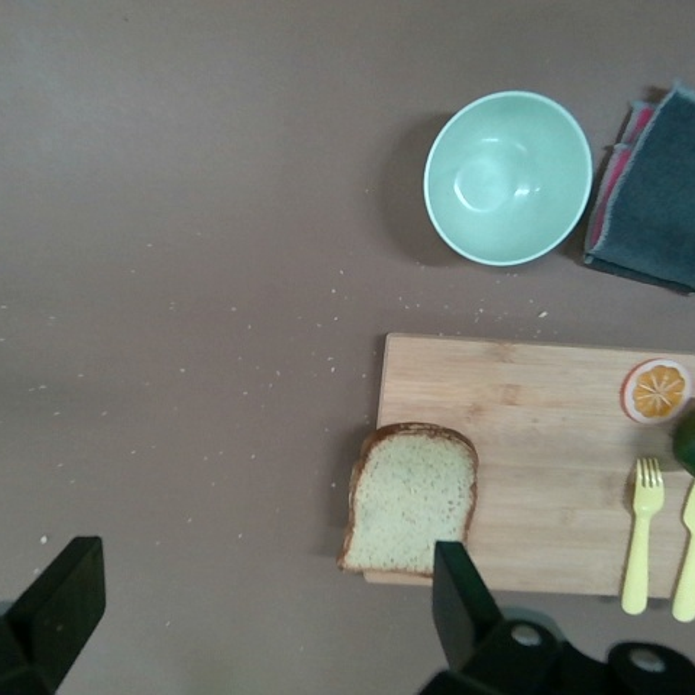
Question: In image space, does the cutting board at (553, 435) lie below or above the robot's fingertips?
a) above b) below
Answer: a

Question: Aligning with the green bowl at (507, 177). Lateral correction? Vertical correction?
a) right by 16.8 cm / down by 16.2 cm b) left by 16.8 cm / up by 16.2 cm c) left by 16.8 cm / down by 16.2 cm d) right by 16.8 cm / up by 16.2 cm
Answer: d

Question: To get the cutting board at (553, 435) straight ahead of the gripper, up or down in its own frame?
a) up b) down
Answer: b

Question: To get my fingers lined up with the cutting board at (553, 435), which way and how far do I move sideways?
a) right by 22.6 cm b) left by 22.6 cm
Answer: a

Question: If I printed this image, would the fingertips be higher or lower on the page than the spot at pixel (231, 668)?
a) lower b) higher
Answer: b

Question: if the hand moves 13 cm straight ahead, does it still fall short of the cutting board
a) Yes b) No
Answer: a

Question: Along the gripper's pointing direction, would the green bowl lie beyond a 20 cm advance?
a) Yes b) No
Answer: a

